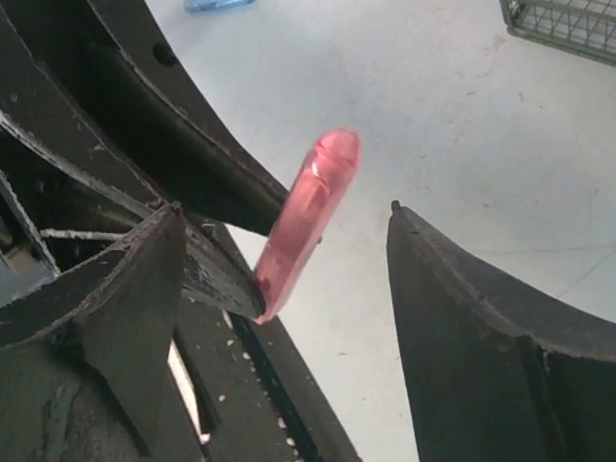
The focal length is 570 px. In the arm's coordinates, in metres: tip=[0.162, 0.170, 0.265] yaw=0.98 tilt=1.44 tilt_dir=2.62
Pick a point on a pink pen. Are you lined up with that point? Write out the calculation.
Pink pen: pixel (323, 179)
Where the gripper would land if lowered vertically: (285, 214)
Offset right in the image ≈ 0.016 m
Offset up in the image ≈ 0.002 m
Image right, in the arm's axes = (cos(yaw), sin(yaw)) = (cos(0.98), sin(0.98)) = (0.557, 0.830)
Image up, in the arm's axes = (-sin(yaw), cos(yaw)) = (-0.830, 0.557)
Move = offset right × image right + offset up × image up = 0.016 × (0.557, 0.830) + 0.002 × (-0.830, 0.557) = (0.007, 0.014) m
Target = tip + move = (0.162, 0.170) + (0.007, 0.014) = (0.169, 0.184) m
Length of the move = √(0.007² + 0.014²) = 0.016 m
Lined up (within 0.02 m)? 0.016 < 0.02, so yes
